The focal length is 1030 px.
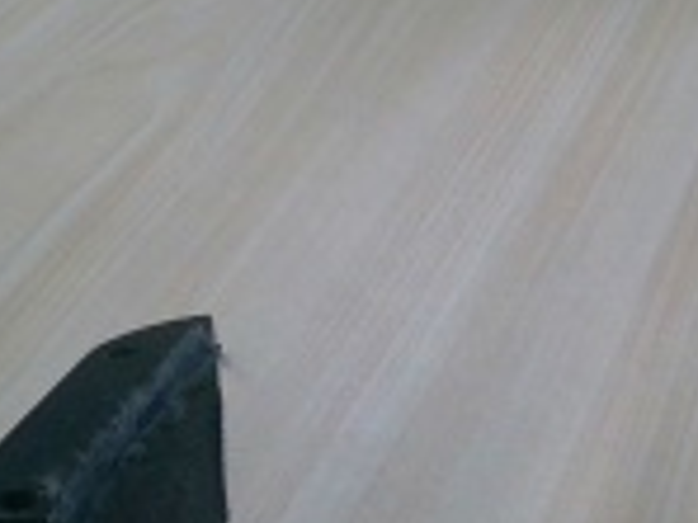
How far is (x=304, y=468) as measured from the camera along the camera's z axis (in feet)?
0.600

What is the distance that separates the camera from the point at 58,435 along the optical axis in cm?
7.7

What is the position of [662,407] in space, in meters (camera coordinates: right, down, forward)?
(0.058, 0.027, 0.184)

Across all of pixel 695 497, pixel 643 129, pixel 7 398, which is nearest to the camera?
pixel 695 497

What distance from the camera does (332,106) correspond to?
25.2 cm

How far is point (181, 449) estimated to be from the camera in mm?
87

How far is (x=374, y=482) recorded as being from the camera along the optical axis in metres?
0.179

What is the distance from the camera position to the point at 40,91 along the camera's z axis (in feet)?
0.865

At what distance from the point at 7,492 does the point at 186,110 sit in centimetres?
19.1

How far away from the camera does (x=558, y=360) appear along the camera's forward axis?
0.637 feet

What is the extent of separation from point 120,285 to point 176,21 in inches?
3.62

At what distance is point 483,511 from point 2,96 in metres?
0.162

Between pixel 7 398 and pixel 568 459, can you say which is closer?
pixel 568 459

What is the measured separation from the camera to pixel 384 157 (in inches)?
9.34

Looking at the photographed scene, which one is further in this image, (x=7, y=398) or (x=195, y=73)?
(x=195, y=73)

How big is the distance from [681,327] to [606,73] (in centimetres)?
8.2

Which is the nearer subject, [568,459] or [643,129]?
[568,459]

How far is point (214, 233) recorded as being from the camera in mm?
225

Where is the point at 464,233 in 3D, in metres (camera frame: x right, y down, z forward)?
(0.025, -0.006, 0.219)

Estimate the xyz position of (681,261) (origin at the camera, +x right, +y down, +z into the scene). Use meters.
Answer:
(0.070, 0.000, 0.208)

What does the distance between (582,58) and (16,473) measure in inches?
8.36

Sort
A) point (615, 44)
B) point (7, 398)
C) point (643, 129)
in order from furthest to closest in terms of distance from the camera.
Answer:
point (615, 44) → point (643, 129) → point (7, 398)
